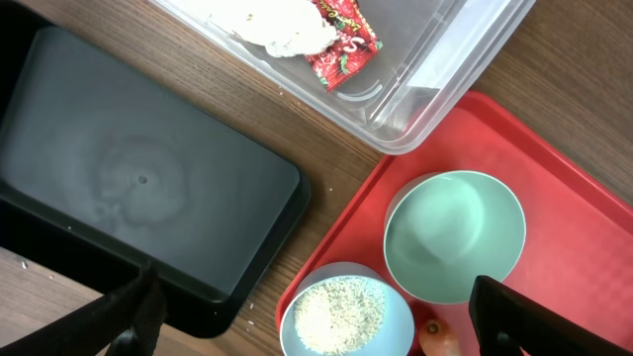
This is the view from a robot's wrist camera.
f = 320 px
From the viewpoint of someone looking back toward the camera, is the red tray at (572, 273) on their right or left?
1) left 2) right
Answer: 1) left
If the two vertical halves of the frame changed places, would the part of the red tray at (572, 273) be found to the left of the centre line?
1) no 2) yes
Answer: 2) yes
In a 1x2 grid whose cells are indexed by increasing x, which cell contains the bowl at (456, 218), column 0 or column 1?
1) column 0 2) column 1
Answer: 2) column 1
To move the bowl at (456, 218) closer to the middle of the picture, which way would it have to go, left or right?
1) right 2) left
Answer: 2) left
